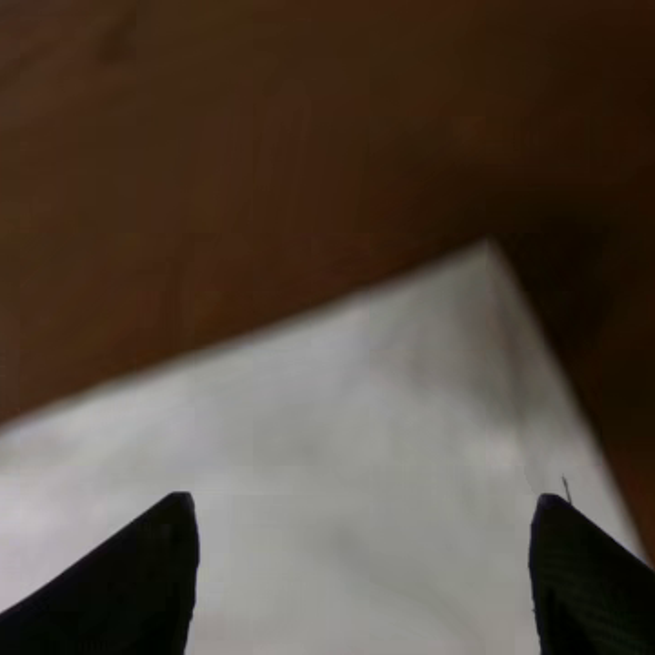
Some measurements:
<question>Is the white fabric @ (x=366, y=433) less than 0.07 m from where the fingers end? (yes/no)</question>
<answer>no</answer>
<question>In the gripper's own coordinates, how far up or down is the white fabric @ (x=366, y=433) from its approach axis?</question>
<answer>down by 0.061 m</answer>
